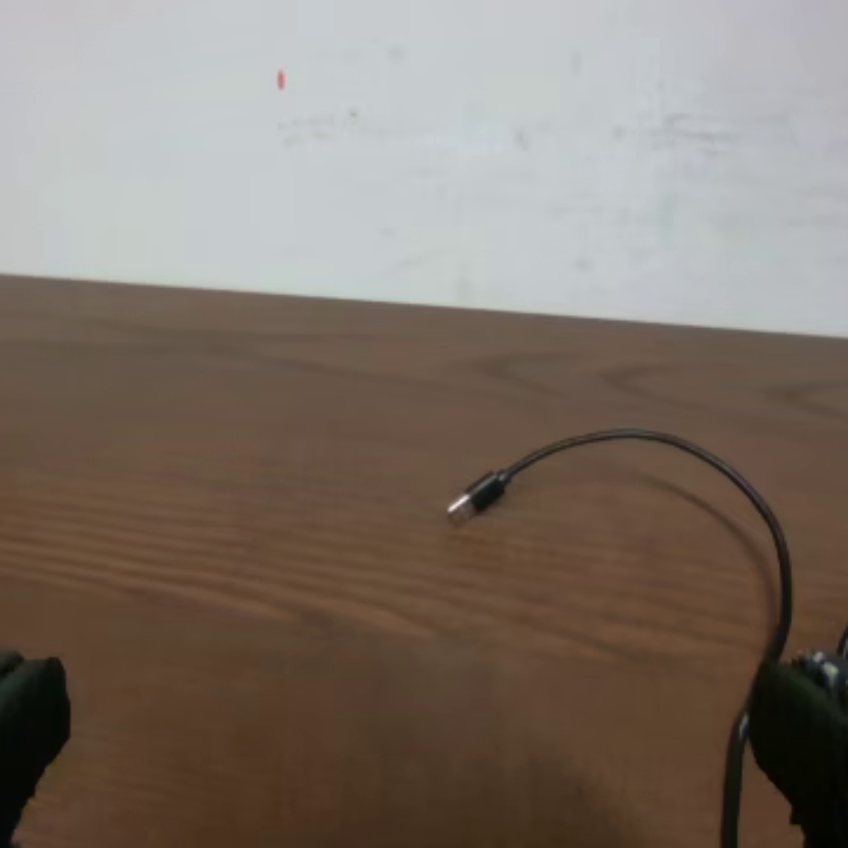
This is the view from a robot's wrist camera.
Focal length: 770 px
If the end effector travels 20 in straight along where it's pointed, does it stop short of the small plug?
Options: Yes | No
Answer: No
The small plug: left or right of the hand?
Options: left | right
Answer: right
